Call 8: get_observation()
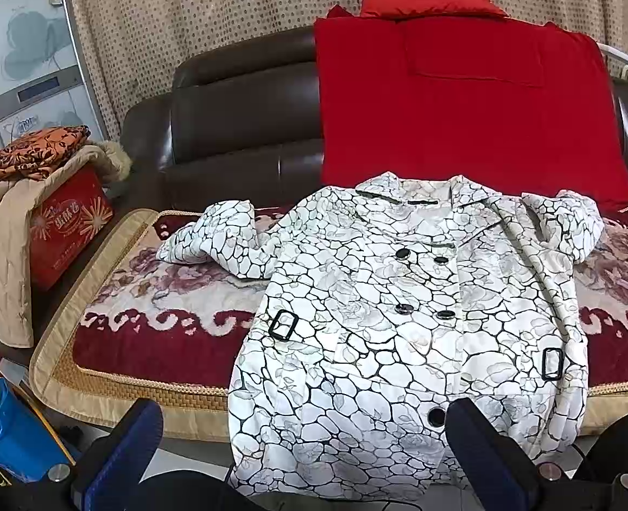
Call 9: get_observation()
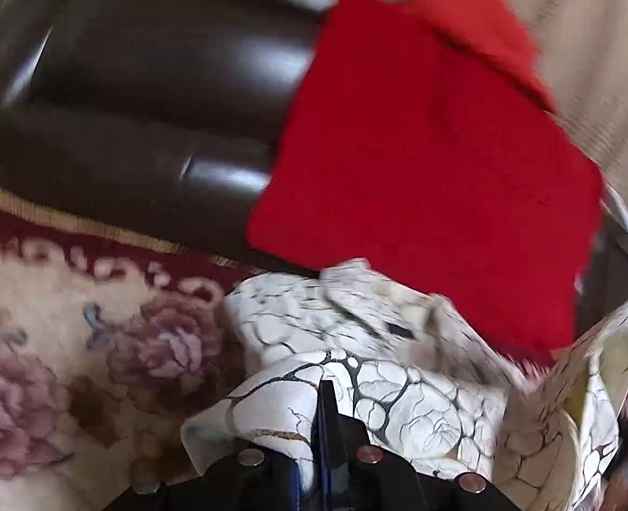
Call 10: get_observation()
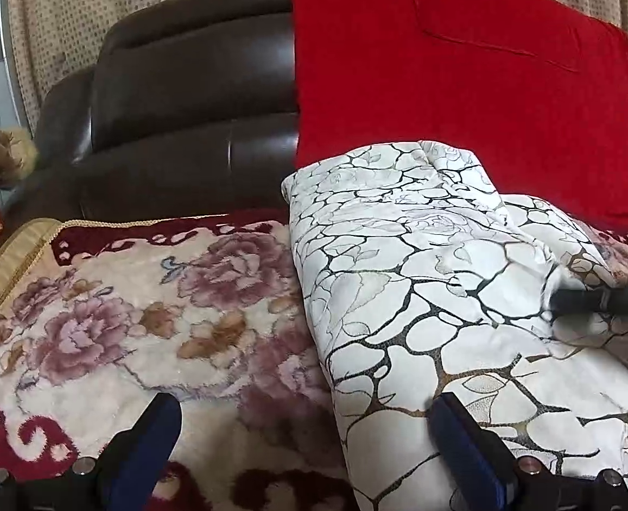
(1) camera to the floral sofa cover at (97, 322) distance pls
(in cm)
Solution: 28.8 cm.
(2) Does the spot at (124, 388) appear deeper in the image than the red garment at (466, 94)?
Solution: No.
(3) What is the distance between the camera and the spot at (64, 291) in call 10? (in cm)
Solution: 34.5 cm.
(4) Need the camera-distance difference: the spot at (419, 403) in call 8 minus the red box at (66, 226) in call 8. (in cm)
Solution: -27.1 cm.
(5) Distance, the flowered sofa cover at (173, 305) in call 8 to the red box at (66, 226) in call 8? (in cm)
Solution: 37.6 cm.
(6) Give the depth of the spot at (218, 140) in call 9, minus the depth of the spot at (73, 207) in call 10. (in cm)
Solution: -11.1 cm.
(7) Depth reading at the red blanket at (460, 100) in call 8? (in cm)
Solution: 70.0 cm.
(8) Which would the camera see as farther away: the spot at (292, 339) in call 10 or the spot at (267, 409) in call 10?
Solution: The spot at (292, 339) in call 10.
